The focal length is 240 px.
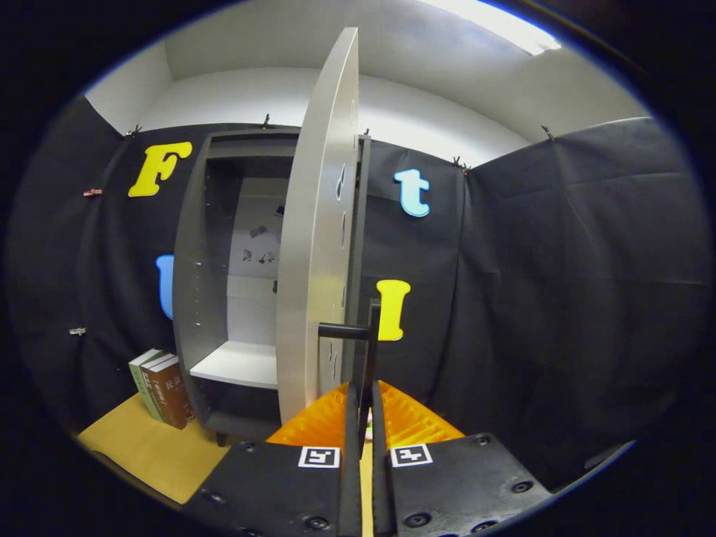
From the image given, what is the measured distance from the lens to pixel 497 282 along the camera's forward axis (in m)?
0.99

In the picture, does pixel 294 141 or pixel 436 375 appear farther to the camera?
pixel 436 375

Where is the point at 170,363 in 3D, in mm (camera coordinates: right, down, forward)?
(-531, 297, 485)

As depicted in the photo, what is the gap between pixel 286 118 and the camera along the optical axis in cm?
92.7

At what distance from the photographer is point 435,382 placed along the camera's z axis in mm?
1265

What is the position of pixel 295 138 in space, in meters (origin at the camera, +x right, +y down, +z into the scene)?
(-0.138, -0.331, 0.457)

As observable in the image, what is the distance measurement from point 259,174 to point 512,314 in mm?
1103

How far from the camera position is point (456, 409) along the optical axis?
1.07 m

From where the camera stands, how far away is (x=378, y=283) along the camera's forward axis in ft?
3.73

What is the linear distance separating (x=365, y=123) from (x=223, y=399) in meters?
1.56

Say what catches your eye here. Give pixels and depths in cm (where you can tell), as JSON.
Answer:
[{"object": "white shelf", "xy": [236, 364], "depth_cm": 49.4}, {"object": "grey cabinet", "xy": [218, 246], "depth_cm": 58.4}, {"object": "tan tabletop", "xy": [154, 447]}]

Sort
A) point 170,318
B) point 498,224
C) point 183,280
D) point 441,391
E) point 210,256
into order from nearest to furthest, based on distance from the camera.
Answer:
point 183,280, point 210,256, point 170,318, point 498,224, point 441,391

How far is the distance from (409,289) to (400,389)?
26.80 inches

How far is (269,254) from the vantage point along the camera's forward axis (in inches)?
27.92

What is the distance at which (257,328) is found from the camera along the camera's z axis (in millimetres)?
677

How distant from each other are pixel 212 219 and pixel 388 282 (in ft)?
2.75

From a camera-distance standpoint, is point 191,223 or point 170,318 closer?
point 191,223

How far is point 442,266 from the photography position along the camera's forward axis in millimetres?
1225
